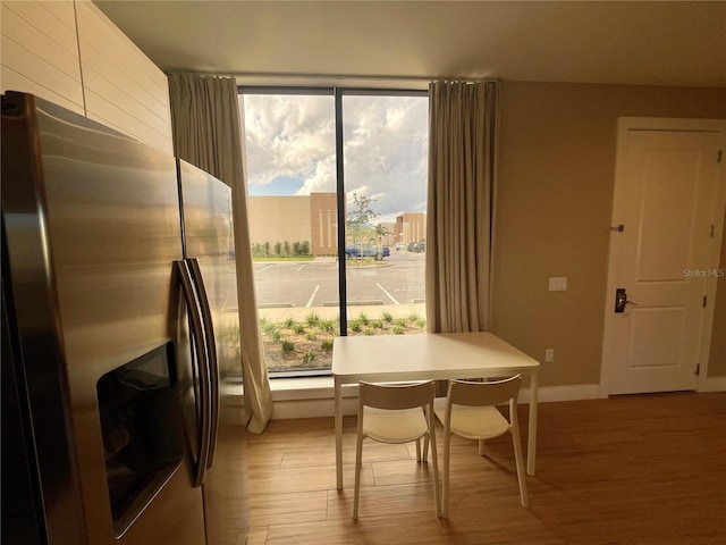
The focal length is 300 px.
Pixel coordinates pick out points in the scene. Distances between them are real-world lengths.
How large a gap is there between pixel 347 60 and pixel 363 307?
1.92m

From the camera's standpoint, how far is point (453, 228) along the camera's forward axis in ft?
8.14

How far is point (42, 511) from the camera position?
0.55 m

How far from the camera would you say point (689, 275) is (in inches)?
109

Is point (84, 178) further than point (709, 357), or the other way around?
point (709, 357)

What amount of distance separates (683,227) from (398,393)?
3084mm

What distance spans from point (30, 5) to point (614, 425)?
384 centimetres

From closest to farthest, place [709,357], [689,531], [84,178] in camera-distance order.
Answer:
[84,178], [689,531], [709,357]

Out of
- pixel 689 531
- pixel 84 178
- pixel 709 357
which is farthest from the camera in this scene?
pixel 709 357

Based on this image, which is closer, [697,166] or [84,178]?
[84,178]

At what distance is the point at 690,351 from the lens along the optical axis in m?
2.86

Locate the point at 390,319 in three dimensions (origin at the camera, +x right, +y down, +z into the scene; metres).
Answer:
(0.26, 0.43, 2.80)

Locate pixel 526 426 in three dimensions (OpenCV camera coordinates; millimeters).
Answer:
(1292, 1212, 2395)

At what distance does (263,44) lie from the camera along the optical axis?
1.97 meters

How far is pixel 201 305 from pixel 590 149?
3.17 m

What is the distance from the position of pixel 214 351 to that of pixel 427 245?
6.17 ft

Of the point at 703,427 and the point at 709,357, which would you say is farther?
the point at 709,357

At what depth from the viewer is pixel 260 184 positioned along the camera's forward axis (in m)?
2.58

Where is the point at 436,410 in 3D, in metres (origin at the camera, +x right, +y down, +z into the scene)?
(0.46, 0.87, 1.92)

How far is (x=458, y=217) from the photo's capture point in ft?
8.13

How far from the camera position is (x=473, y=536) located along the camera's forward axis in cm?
155

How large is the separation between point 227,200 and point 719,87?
4108mm

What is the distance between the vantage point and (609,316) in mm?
2738
